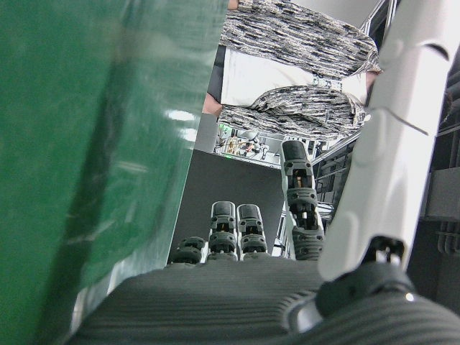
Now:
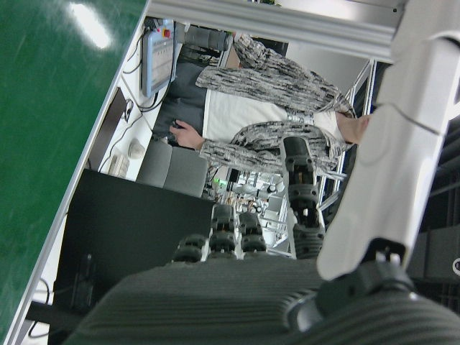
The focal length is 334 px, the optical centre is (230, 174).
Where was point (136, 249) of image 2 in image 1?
[199, 225]
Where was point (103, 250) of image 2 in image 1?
hidden
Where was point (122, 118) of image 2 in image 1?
hidden
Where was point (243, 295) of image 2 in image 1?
on the gripper
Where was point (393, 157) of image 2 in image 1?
moved
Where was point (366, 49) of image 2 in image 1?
out of view
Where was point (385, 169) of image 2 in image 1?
moved
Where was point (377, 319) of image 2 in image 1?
on the gripper
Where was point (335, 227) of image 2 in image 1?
on the gripper
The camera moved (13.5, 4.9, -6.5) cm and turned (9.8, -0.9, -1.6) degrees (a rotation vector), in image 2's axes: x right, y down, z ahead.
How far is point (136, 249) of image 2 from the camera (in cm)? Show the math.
Same point in image 1: (199, 225)
Lens distortion: small
With the camera's turn undone = (199, 225) rotated by (-9.8, 0.9, 1.6) degrees = (201, 285)
Disparity in x = 201 - 136 = 65 px
Pixels from centre = 201 - 230 = -29 px
Depth = (focal length * move right - pixels from centre * move ahead) / disparity = (334 * 13.5 - (-29) * (-6.5)) / 65 = (4509 - 188.5) / 65 = 4320.5 / 65 = 66.5 cm
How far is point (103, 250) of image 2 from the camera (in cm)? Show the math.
Same point in image 1: hidden, so can't triangulate
Estimated depth: about 68.4 cm
